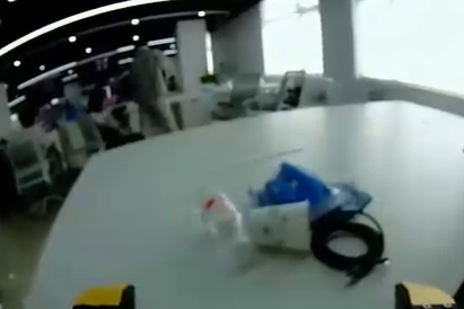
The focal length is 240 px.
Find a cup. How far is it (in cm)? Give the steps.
Position in the image: (281, 226)
Edges: (248, 226), (309, 226)
Span in the image = 309 - 248 = 61 px
Real span ~ 8.5 cm
Depth = focal length * real span / span in the image = 240 * 8.5 / 61 = 33.4 cm
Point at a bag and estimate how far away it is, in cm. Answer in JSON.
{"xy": [300, 192], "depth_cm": 41.0}
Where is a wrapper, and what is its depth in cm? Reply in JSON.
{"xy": [220, 215], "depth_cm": 34.7}
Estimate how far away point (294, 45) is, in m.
3.585
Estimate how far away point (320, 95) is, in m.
2.419
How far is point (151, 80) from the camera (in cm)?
232.7
